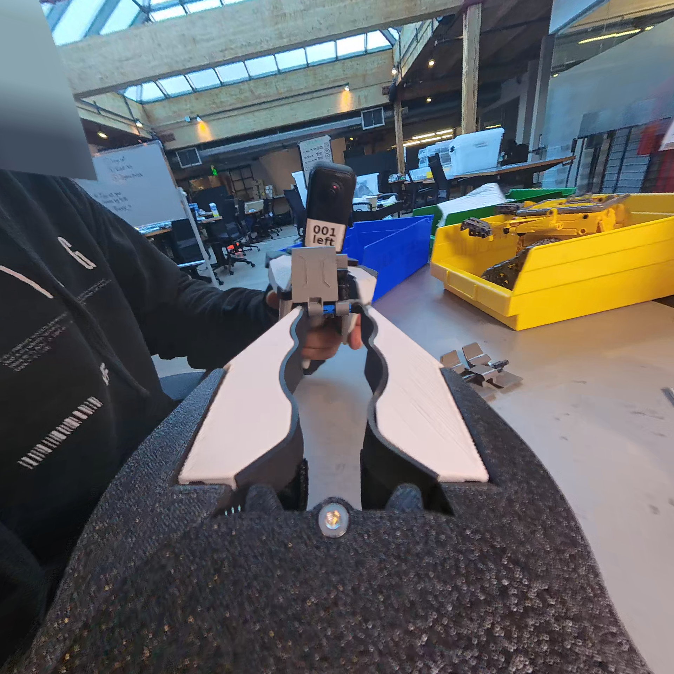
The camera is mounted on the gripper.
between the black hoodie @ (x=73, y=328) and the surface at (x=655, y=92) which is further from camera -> the surface at (x=655, y=92)
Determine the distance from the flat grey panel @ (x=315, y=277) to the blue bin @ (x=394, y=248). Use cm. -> 39.1 centimeters
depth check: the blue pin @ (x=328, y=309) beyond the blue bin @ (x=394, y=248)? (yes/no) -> no
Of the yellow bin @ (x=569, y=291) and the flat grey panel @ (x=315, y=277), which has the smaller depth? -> the flat grey panel
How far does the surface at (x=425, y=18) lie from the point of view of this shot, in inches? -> 152.6 inches
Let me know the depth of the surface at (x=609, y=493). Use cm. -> 16.9 centimeters
